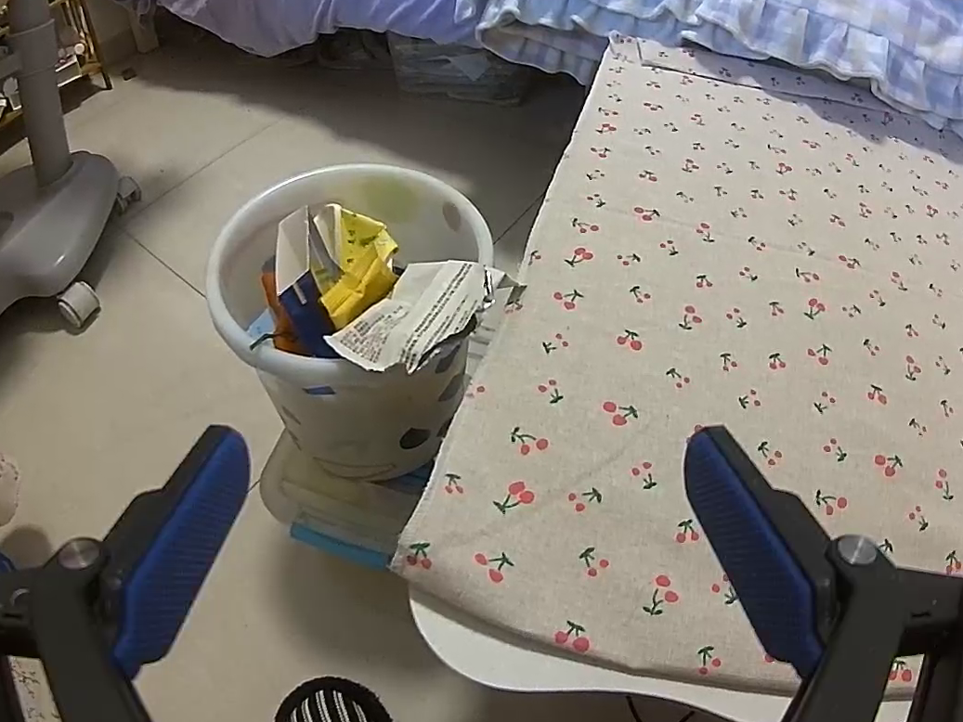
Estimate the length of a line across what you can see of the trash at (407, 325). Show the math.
Physical size ~ 8.8 cm
Opposite edges: (361, 367), (478, 263)
Apparent size = sqrt((478 - 361)**2 + (367 - 263)**2) = 157 px
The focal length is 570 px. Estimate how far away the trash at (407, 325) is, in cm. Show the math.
Depth = focal length * physical size / apparent size = 570 * 8.8 / 157 = 31.9 cm
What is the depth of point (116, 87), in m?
1.37
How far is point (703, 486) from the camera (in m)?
0.10
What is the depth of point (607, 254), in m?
0.34
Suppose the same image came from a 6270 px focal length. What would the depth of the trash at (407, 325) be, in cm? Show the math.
Depth = focal length * physical size / apparent size = 6270 * 8.8 / 157 = 351.4 cm
